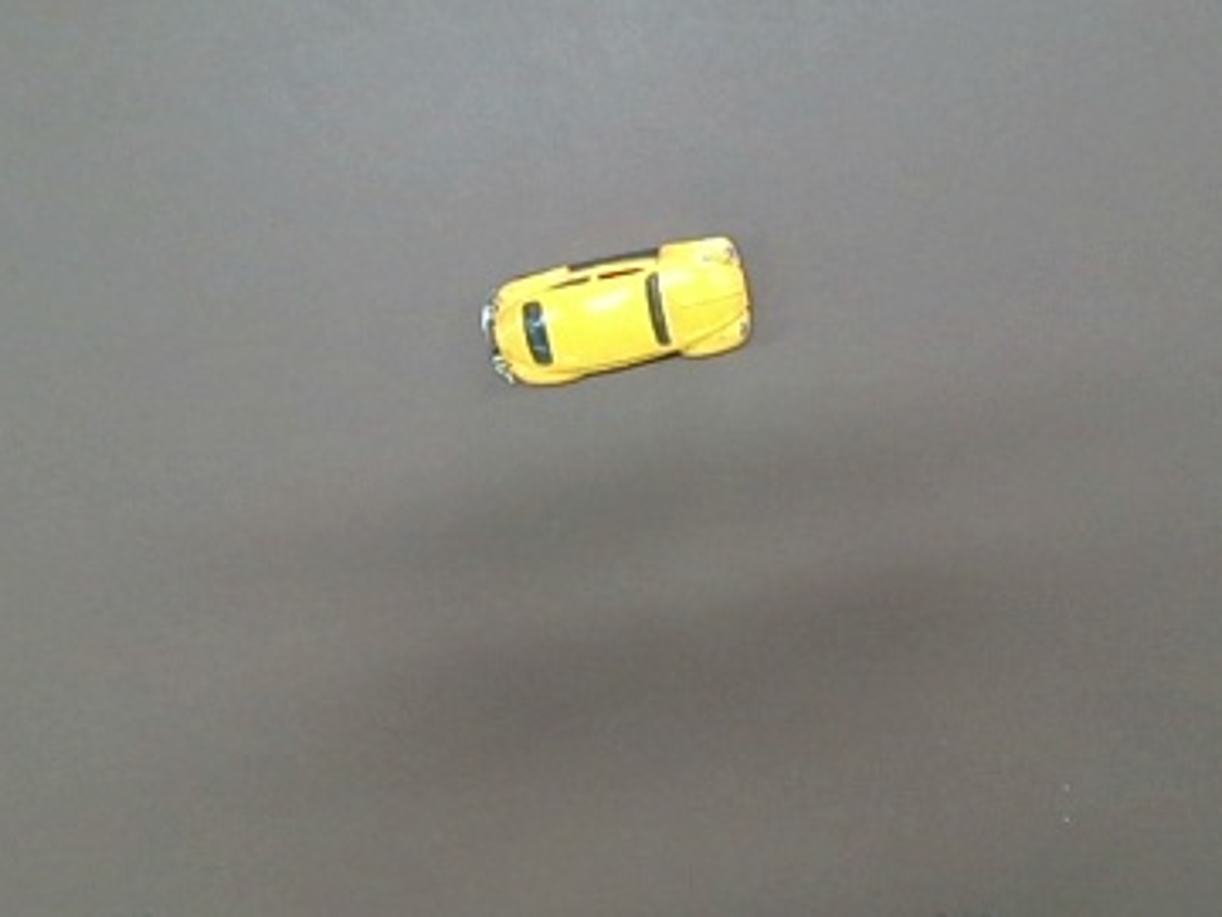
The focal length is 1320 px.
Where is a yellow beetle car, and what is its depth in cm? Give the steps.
Position in the image: (616, 310)
Endpoints: (485, 338), (749, 288)
Size in the image = sqrt((749 - 485)^2 + (338 - 288)^2) = 269 px
Actual size: about 11.1 cm
Depth = focal length * actual size / size in the image = 1320 * 11.1 / 269 = 54.5 cm
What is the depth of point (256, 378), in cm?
56.9
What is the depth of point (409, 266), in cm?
55.8
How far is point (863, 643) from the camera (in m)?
0.586
